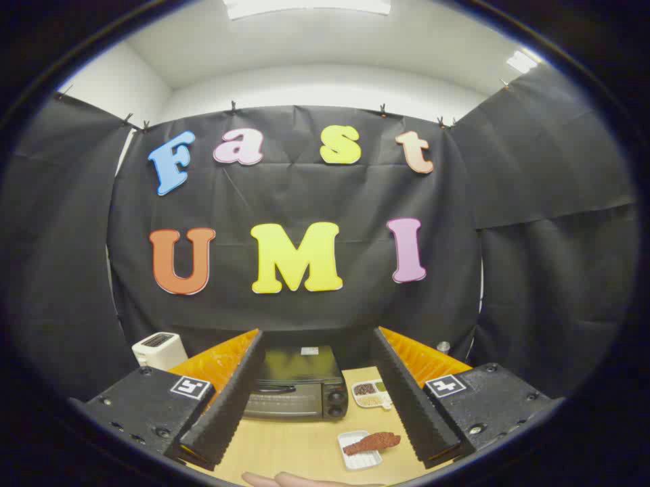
1. Point to a small divided dish.
column 372, row 393
2. Checking: how far is the surface at column 212, row 107 from the surface at column 432, row 177? Measure in inches. A rough figure will do. Reply in plain English.
The distance is about 51 in.
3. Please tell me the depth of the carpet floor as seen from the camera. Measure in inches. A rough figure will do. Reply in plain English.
I don't see the carpet floor anywhere in the frame.
4. Locate a black toaster oven and estimate the distance from the camera (inches).
column 294, row 383, 15 in
5. Locate the white pop-up toaster with one point.
column 159, row 350
